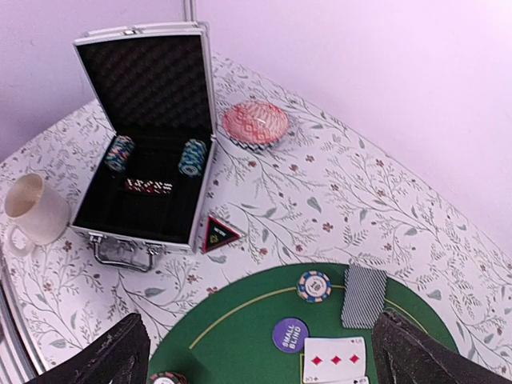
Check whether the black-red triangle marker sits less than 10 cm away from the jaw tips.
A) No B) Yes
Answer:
A
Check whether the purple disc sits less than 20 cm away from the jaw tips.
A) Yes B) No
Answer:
B
